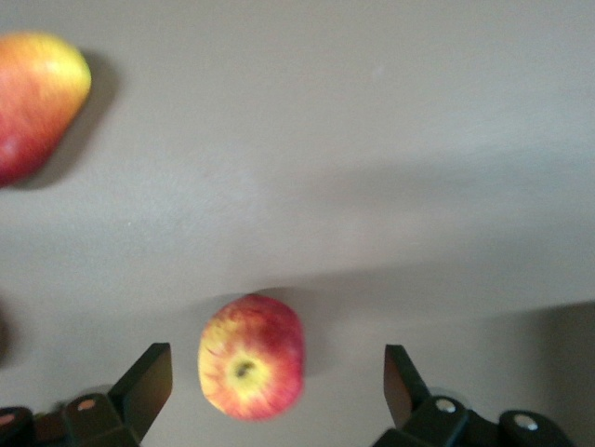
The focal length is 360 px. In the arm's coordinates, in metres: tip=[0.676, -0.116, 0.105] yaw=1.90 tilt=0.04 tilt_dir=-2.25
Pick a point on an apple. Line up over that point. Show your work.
Apple: pixel (251, 351)
Spot straight below the gripper: (285, 326)
Gap right in the picture: about -0.020 m
Gap up in the picture: about -0.011 m
Picture right, in the arm's axes = (cos(yaw), sin(yaw)) = (cos(1.90), sin(1.90)) = (-0.323, 0.946)
Picture up, in the arm's axes = (-sin(yaw), cos(yaw)) = (-0.946, -0.323)
Move = gap right * picture right + gap up * picture up = -0.020 * (-0.323, 0.946) + (-0.011) * (-0.946, -0.323) = (0.017, -0.015) m
Target = tip + move = (0.676, -0.116) + (0.017, -0.015) = (0.693, -0.131) m
Length of the move = sqrt(0.017^2 + (-0.015)^2) = 0.023 m
Lined up to begin with (within 0.02 m)? 0.023 >= 0.02, so no
